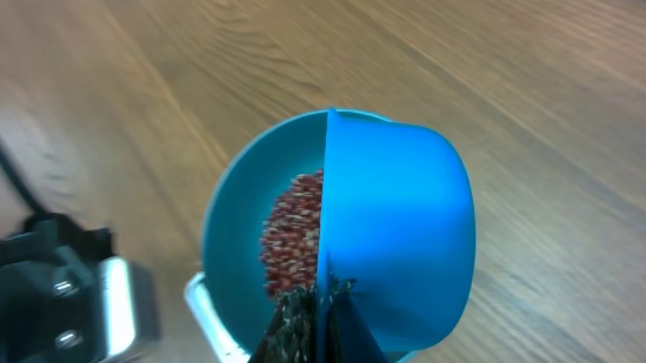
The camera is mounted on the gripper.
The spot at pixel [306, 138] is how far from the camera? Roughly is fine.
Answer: about 28 cm
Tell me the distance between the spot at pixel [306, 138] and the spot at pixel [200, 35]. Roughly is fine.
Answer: about 27 cm
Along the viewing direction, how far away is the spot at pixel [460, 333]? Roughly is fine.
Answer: about 29 cm
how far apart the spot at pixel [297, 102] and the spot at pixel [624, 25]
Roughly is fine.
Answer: about 30 cm
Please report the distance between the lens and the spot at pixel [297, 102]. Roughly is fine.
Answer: about 39 cm
